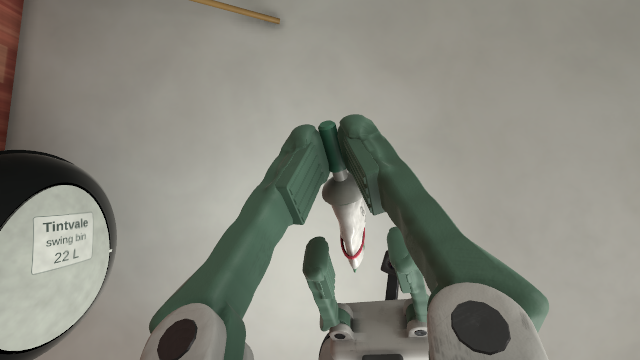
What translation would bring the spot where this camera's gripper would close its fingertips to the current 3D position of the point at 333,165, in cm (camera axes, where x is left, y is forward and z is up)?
(0.0, -0.4, -1.0)

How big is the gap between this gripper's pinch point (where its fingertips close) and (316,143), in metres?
0.015

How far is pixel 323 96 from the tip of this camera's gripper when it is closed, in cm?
59.0

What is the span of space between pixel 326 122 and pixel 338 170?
23 mm

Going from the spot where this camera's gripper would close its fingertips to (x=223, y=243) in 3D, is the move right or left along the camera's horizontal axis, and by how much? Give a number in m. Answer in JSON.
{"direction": "left", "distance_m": 0.037}

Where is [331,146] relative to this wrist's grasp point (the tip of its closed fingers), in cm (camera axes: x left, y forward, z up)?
(0.2, -1.0, -0.2)

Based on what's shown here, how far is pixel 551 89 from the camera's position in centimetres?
67.0

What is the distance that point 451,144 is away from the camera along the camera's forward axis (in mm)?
674

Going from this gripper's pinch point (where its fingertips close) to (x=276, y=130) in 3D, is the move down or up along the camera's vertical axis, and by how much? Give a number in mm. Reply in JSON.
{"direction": "up", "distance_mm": 107}

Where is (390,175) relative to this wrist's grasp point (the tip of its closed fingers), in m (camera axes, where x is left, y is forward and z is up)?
(-0.017, -0.042, -0.015)

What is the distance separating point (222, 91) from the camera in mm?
703

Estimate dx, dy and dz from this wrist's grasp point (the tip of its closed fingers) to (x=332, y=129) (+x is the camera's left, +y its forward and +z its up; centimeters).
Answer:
(0.1, -1.4, 0.5)

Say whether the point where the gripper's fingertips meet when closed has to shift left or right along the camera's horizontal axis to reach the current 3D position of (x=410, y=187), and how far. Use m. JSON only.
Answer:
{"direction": "right", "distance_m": 0.021}

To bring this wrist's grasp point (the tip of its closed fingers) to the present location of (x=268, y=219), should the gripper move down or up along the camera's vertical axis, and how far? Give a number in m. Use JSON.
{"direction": "down", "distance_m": 0.031}

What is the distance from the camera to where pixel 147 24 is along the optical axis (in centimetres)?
71.9

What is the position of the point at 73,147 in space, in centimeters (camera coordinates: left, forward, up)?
(63.5, 71.3, 8.4)

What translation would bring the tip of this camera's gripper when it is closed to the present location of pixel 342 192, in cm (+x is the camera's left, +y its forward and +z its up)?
(-0.4, 0.1, -2.3)

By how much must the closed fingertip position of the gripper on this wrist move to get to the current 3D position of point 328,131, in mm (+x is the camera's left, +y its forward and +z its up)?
(3, -14, 4)
